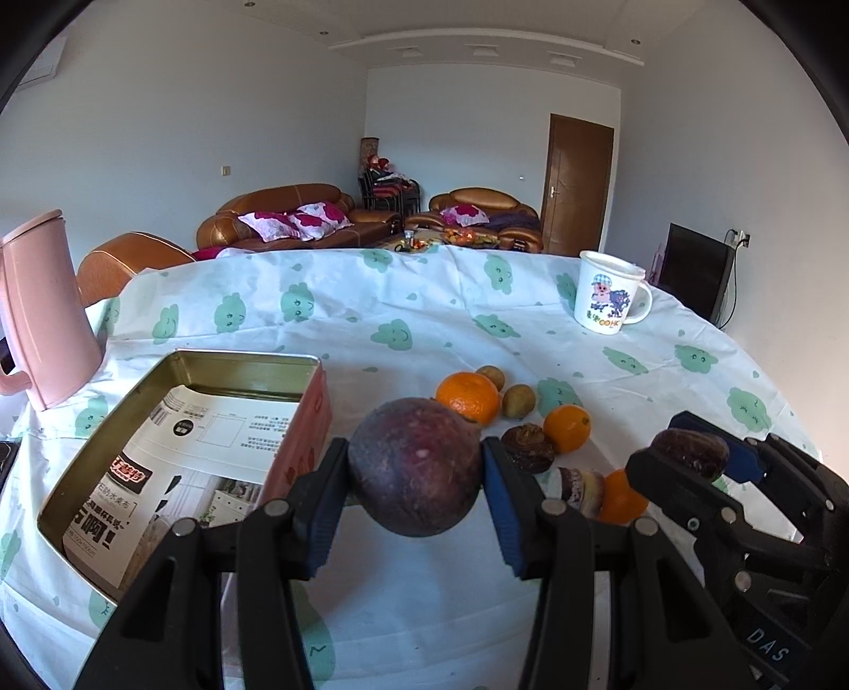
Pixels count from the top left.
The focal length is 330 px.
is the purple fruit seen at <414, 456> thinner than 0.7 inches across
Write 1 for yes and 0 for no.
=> 0
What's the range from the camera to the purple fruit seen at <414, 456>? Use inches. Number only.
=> 3.6
